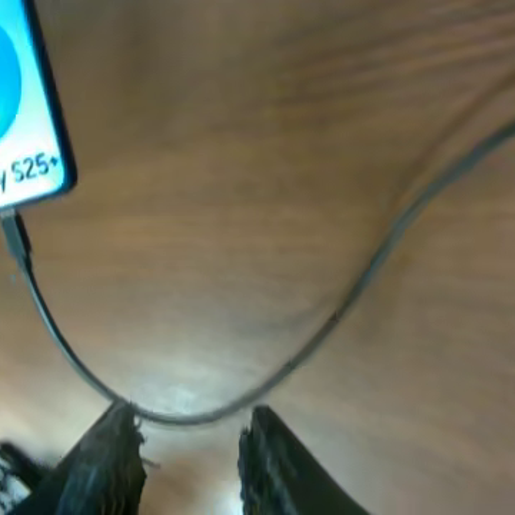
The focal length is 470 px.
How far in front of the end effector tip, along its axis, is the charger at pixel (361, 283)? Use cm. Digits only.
14.0
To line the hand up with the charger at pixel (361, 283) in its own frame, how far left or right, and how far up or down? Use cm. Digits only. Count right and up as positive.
[8.5, -4.1]
